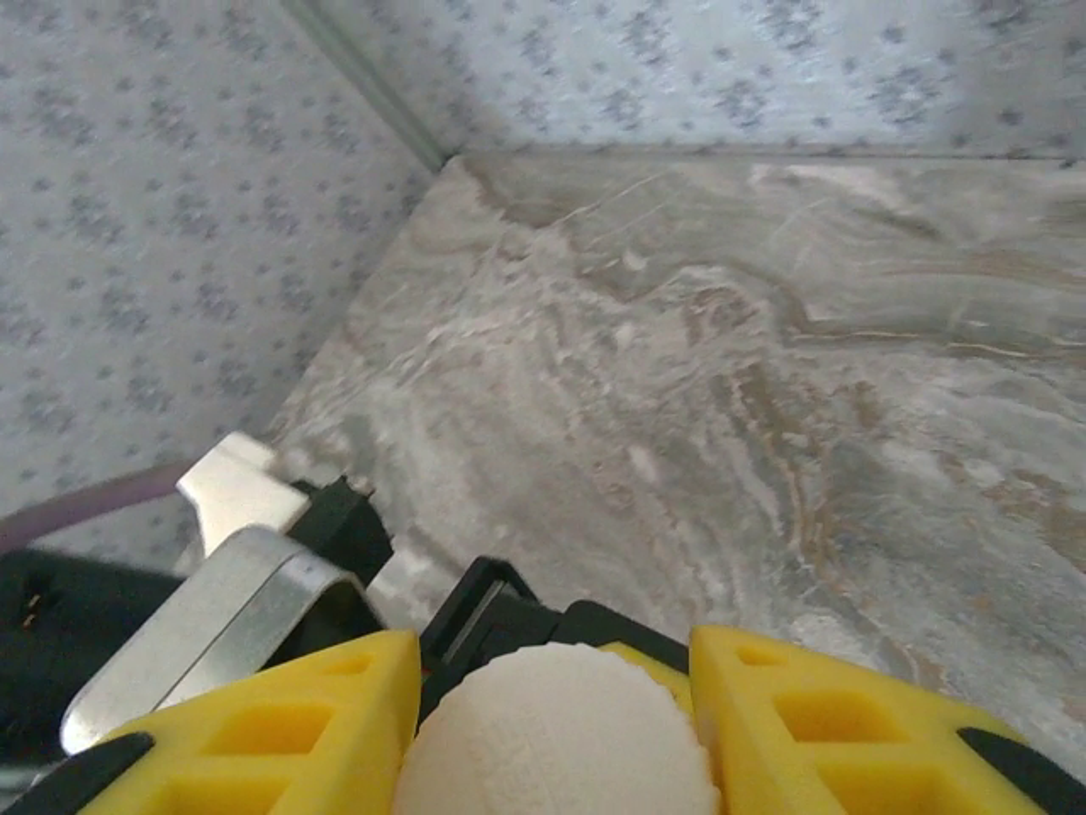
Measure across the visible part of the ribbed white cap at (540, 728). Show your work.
Actual size ~ 3.2 cm
Edge pixels: (421, 728), (691, 728)
Size in pixels = 691 - 421 = 270 px
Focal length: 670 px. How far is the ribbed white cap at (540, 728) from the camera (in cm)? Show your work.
Depth = focal length * actual size / size in pixels = 670 * 3.2 / 270 = 7.9 cm
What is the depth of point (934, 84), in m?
0.403
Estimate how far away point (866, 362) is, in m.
0.386
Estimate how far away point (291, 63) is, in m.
0.685
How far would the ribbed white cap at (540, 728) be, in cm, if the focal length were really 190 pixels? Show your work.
Depth = focal length * actual size / size in pixels = 190 * 3.2 / 270 = 2.3 cm
